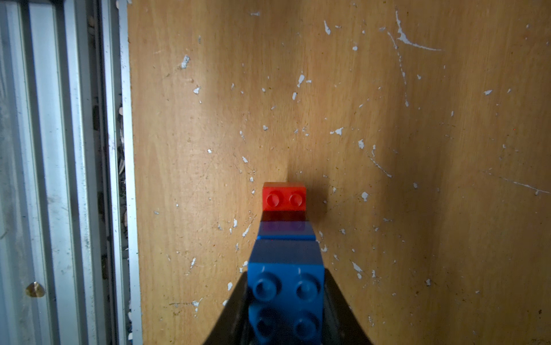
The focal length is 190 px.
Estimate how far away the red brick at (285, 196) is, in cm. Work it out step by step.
Real size ≈ 3.0 cm
Edge pixels: (262, 196), (305, 196)
Apparent size = 305 − 262 = 43 px
Depth = focal length × real size / apparent size = 190 × 3.0 / 43 = 13.3 cm
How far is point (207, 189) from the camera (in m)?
0.194
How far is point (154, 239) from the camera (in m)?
0.200
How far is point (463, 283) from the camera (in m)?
0.212
